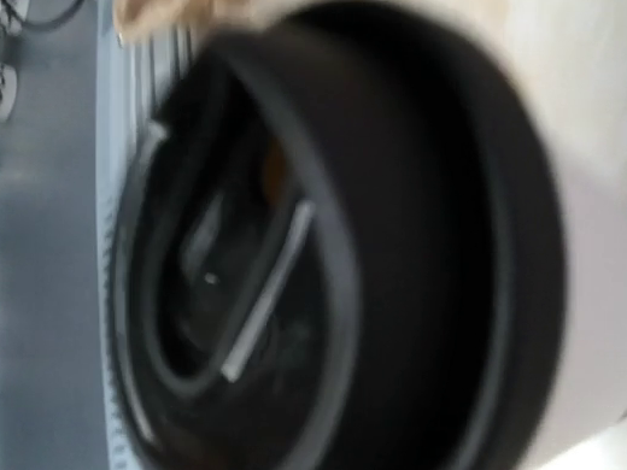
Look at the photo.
The image puts the point at [46, 9] at a depth of 613 millimetres.
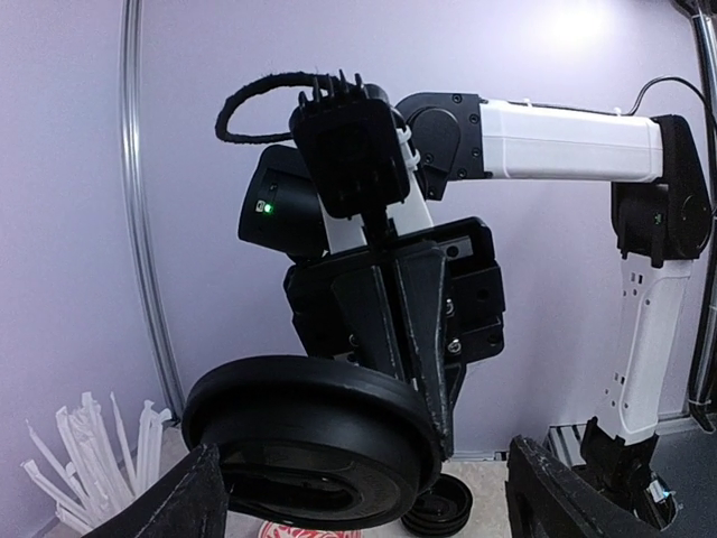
The image puts the point at [310, 27] at a depth of 549 millimetres.
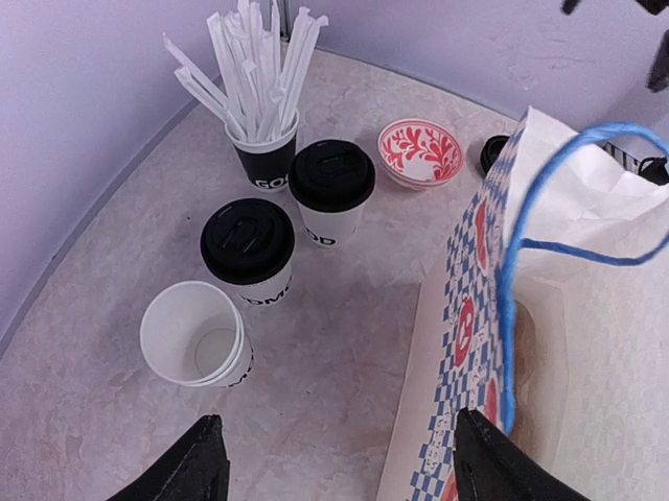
The image puts the point at [228, 207] at a depth of 337 millimetres.
